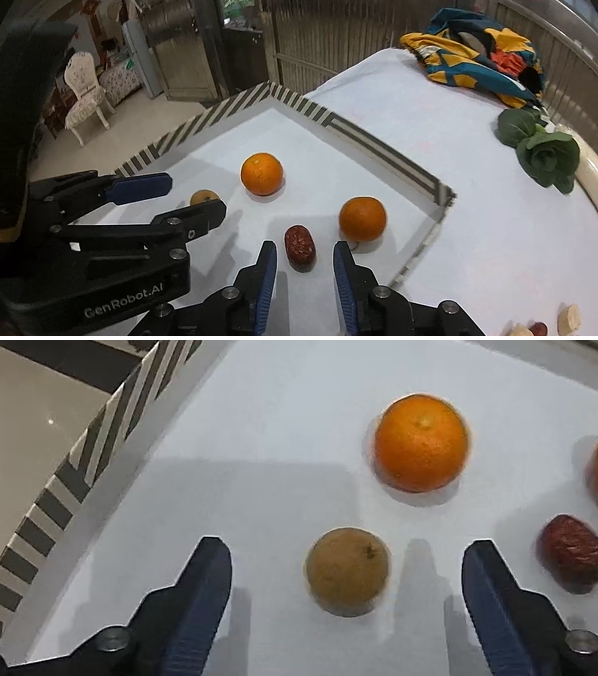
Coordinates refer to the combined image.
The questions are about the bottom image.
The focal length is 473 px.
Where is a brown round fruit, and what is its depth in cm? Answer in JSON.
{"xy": [347, 571], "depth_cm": 13.1}
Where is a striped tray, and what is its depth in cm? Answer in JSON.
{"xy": [167, 367], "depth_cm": 16.4}
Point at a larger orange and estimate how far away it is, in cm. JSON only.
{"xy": [421, 443], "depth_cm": 15.2}
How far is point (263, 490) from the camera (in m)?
0.167
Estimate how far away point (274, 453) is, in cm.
17.6
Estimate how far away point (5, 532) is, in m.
0.927
